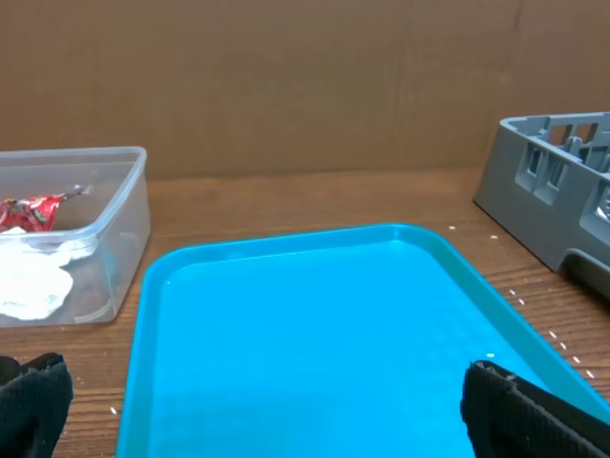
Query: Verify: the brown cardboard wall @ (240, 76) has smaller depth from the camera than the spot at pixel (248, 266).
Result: No
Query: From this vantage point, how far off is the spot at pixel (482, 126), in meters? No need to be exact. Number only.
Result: 0.63
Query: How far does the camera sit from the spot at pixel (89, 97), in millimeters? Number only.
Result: 539
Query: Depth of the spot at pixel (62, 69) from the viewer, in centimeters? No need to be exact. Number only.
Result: 52
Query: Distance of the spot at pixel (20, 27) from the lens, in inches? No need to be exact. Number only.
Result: 19
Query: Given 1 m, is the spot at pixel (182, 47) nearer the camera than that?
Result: Yes
